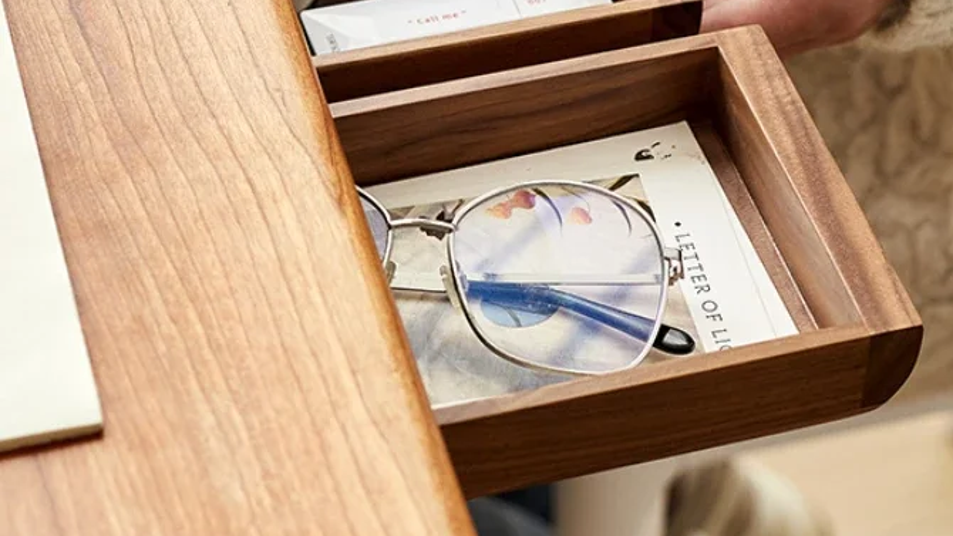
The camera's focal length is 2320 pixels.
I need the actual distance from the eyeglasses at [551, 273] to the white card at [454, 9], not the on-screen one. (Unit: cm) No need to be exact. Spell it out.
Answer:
Eleven centimetres
